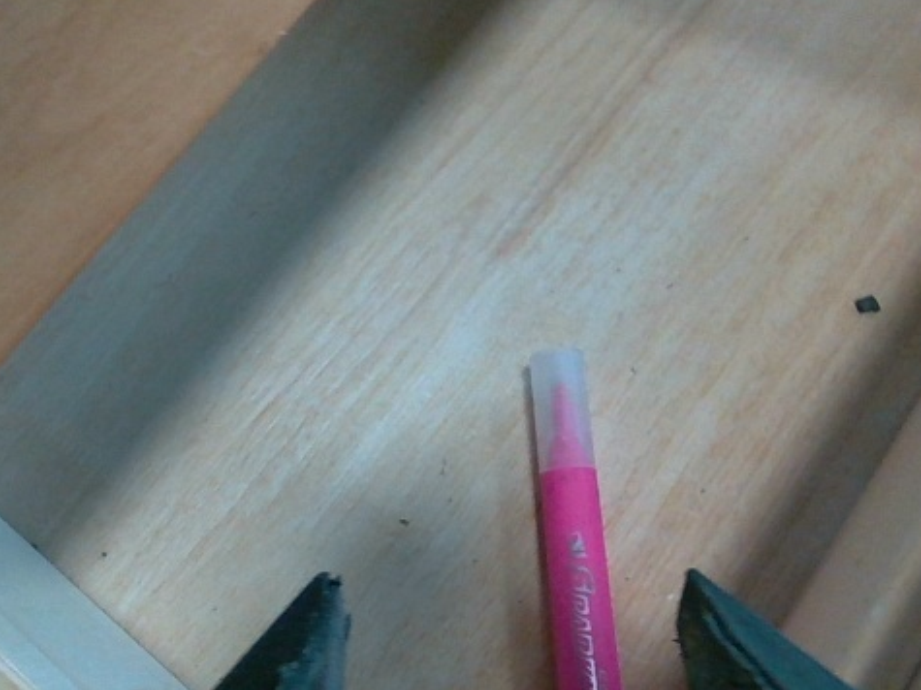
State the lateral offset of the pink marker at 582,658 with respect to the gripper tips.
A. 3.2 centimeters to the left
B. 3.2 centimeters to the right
B
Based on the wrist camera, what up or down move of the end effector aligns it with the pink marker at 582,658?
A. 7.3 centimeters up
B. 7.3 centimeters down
B
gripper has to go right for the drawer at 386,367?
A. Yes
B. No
B
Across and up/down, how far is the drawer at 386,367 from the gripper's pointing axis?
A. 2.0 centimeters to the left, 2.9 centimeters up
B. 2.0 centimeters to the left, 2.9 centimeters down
B
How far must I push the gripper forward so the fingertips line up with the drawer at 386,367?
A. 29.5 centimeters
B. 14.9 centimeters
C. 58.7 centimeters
B
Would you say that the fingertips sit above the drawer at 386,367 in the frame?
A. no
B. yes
A
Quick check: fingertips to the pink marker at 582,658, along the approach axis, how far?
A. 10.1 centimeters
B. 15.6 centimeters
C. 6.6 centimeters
C
